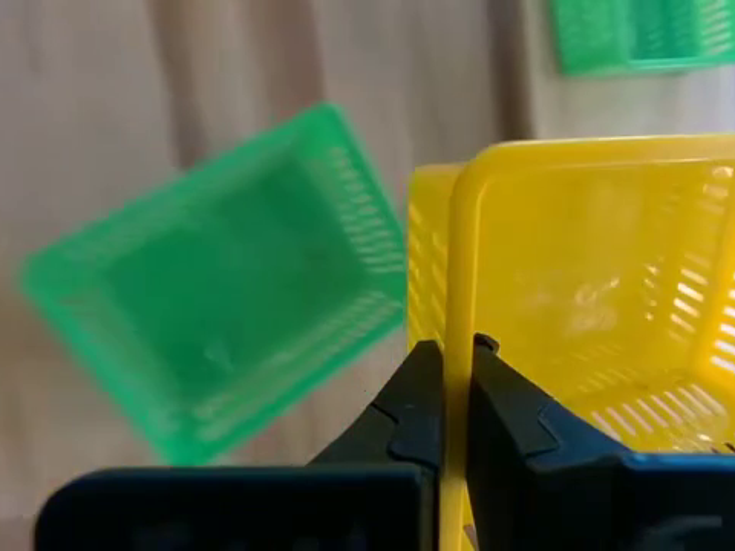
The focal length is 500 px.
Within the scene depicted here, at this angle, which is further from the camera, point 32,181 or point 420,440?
point 32,181

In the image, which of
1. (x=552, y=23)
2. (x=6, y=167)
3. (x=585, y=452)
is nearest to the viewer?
(x=585, y=452)

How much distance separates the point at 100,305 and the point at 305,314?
0.105m

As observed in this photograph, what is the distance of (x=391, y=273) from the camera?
0.310m

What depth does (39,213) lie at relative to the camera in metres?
0.248

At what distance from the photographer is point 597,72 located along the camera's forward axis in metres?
0.311

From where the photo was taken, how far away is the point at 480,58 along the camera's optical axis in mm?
333

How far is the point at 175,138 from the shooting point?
26.8 cm

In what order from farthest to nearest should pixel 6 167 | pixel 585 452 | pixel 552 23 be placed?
pixel 552 23
pixel 6 167
pixel 585 452

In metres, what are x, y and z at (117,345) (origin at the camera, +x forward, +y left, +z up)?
(0.260, 0.127, -0.036)

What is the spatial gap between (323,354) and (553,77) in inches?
8.59

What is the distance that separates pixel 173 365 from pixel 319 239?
0.105 m

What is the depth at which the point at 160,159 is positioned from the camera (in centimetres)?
26.6

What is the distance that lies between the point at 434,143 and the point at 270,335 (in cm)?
16.0

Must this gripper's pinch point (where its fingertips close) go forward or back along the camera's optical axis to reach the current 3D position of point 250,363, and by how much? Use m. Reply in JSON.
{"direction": "forward", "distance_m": 0.175}

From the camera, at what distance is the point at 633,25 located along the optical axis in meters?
0.327

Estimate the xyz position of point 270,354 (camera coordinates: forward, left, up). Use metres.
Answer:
(0.287, 0.055, -0.045)

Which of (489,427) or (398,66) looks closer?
(489,427)

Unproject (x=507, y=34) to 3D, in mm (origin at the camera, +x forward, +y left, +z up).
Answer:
(341, -98, 169)

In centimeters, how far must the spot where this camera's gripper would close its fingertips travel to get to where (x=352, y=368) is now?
20.4

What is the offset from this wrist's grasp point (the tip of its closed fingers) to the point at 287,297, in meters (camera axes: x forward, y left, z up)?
(0.182, 0.063, 0.006)

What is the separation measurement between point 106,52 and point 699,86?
0.387 m

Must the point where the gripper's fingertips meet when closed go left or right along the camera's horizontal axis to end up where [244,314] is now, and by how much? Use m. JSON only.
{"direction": "left", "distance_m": 0.086}

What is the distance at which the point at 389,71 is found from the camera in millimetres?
310

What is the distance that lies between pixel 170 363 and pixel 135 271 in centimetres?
5.1

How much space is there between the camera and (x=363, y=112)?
0.305 meters

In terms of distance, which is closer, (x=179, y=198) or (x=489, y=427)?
(x=489, y=427)
